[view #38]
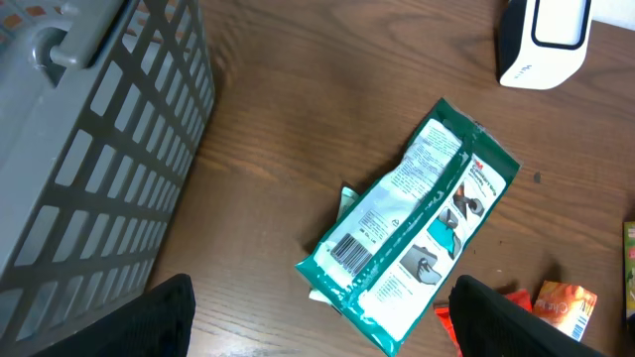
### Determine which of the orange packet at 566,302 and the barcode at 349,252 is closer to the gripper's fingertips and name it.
The barcode.

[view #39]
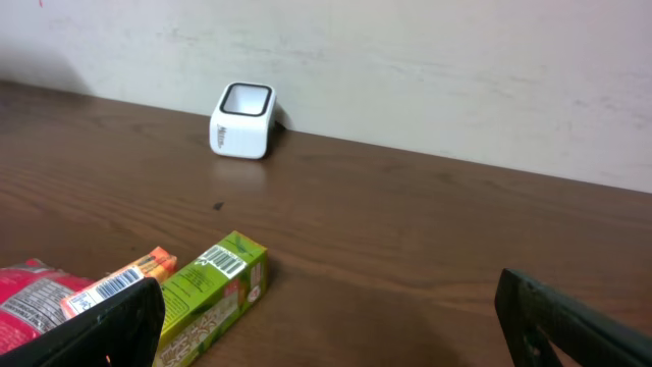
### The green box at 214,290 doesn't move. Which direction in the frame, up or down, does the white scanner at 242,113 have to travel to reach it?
Down.

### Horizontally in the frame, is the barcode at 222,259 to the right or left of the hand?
Left.

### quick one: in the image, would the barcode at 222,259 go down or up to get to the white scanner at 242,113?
Up.

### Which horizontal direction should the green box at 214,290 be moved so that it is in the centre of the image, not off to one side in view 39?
Right.

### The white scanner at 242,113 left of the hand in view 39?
Yep.

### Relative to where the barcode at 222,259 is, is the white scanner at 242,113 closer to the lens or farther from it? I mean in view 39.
Farther.

